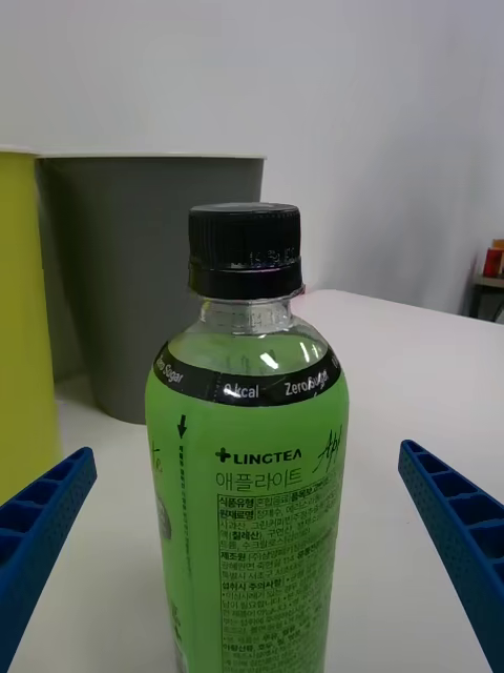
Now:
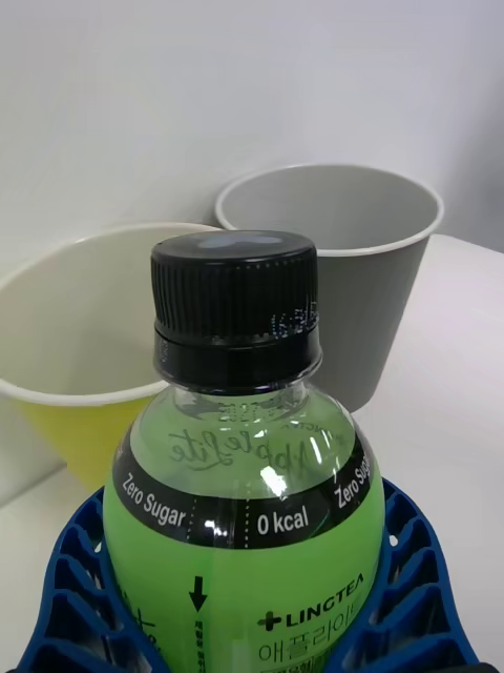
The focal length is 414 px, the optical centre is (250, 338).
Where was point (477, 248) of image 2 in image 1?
[370, 298]
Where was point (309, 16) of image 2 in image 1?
[154, 23]
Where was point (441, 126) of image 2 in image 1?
[316, 177]
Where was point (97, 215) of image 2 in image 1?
out of view
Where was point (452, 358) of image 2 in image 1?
hidden
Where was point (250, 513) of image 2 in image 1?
moved
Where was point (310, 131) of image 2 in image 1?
[166, 134]
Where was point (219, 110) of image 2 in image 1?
[50, 74]
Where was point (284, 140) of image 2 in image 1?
[134, 132]
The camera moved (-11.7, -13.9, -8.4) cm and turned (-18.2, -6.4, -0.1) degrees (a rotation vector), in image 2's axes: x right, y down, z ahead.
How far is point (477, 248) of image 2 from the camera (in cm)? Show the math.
Match in image 1: (370, 298)
Lens distortion: small
Corrected for the turn = (370, 298) rotated by (18.2, 6.4, 0.1) degrees = (436, 151)
Disparity in y = 151 - 248 = -97 px
Pixels from centre = 151 - 338 = -187 px
Depth = (focal length × move down - pixels from centre × move ahead) / disparity = (414 × (-13.9) - (-187) × (-8.4)) / (-97) = (-5754.6 - 1570.8) / (-97) = -7325.4 / (-97) = 75.5 cm
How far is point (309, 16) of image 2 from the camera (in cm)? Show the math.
Match in image 1: (154, 23)
Lens distortion: small
Corrected for the turn = (154, 23) rotated by (18.2, 6.4, 0.1) degrees = (175, -250)
Disparity in y = -250 - 16 = -266 px
Pixels from centre = -250 - 338 = -588 px
Depth = (focal length × move down - pixels from centre × move ahead) / disparity = (414 × (-13.9) - (-588) × (-8.4)) / (-266) = (-5754.6 - 4939.2) / (-266) = -10693.8 / (-266) = 40.2 cm
